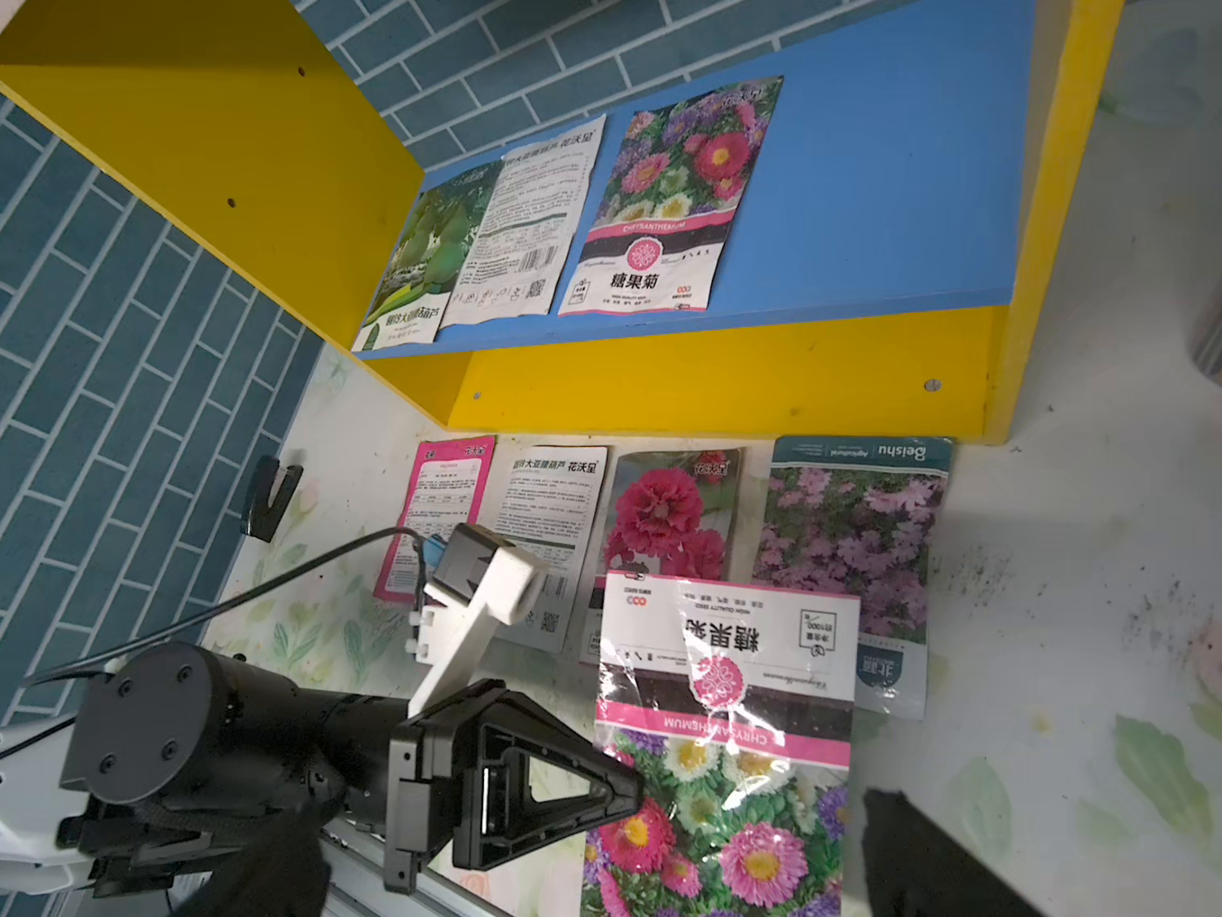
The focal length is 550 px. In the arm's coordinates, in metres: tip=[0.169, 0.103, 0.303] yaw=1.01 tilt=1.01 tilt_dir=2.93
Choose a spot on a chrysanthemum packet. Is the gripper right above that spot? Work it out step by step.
Chrysanthemum packet: at (725, 694)
Going straight down, the gripper lands at: (775, 810)
Gap right in the image ≈ -0.010 m
Gap up in the image ≈ 0.041 m
Image right, in the arm's axes = (cos(yaw), sin(yaw)) = (cos(1.01), sin(1.01)) = (0.532, 0.847)
Image up, in the arm's axes = (-sin(yaw), cos(yaw)) = (-0.847, 0.532)
Move = gap right * image right + gap up * image up = -0.010 * (0.532, 0.847) + 0.041 * (-0.847, 0.532) = (-0.040, 0.013) m
New position = tip + move = (0.169, 0.103) + (-0.040, 0.013) = (0.129, 0.116) m
Length of the move = sqrt((-0.040)^2 + 0.013^2) = 0.042 m
Lined up (within 0.02 m)? 0.042 >= 0.02, so no
